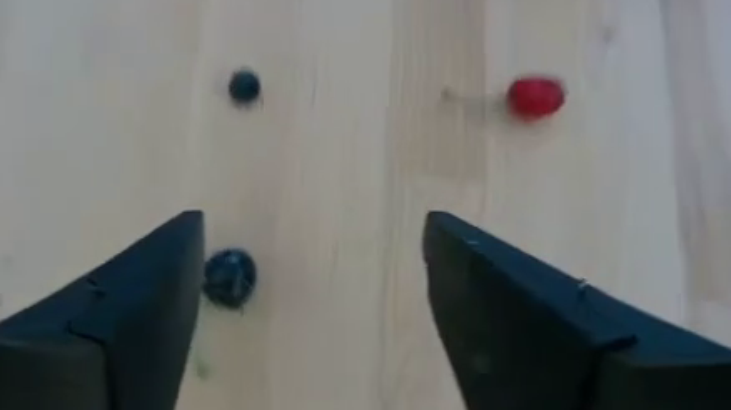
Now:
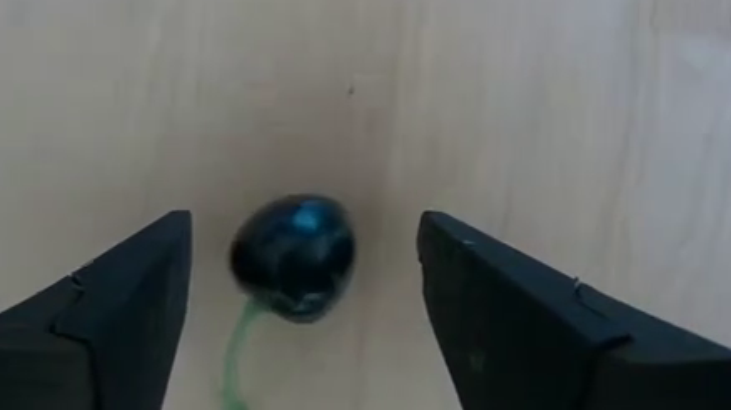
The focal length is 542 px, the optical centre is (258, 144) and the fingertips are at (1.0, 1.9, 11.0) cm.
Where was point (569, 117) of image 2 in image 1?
[361, 211]
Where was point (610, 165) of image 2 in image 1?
[382, 236]
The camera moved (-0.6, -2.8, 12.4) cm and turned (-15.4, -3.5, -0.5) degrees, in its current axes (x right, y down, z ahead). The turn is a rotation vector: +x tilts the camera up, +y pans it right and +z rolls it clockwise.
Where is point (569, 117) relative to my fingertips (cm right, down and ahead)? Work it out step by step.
Same point in image 1: (361, 211)
Lens distortion: small
With the camera's turn undone = (361, 211) rotated by (15.4, 3.5, 0.5) degrees = (396, 65)
Shift in x = 396 - 569 = -173 px
Pixels from centre = 396 - 258 = 138 px
Depth = (focal length * move right - pixels from centre * move ahead) / shift = (542 * (-0.6) - 138 * 12.4) / (-173) = (-325.2 - 1711.2) / (-173) = -2036.4 / (-173) = 11.8 cm
Right of the camera = (x - centre x) * depth / focal length = (569 - 258) * 11.8 / 542 = 6.8 cm
Down from the camera = (y - centre y) * depth / focal length = (117 - 144) * 11.8 / 542 = -0.6 cm
Offset = (right, down, depth) - fingertips = (6.8, -0.6, 11.8) - (1.0, 1.9, 11.0) = (5.8, -2.5, 0.8) cm
Would closing now pinch that exact spot? no
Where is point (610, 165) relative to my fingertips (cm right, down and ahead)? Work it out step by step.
Same point in image 1: (382, 236)
Lens distortion: small
With the camera's turn undone = (382, 236) rotated by (15.4, 3.5, 0.5) degrees = (416, 91)
Shift in x = 416 - 610 = -194 px
Pixels from centre = 416 - 258 = 158 px
Depth = (focal length * move right - pixels from centre * move ahead) / shift = (542 * (-0.6) - 158 * 12.4) / (-194) = (-325.2 - 1959.2) / (-194) = -2284.4 / (-194) = 11.8 cm
Right of the camera = (x - centre x) * depth / focal length = (610 - 258) * 11.8 / 542 = 7.7 cm
Down from the camera = (y - centre y) * depth / focal length = (165 - 144) * 11.8 / 542 = 0.5 cm
Offset = (right, down, depth) - fingertips = (7.7, 0.5, 11.8) - (1.0, 1.9, 11.0) = (6.7, -1.4, 0.8) cm
Would closing now pinch that exact spot? no
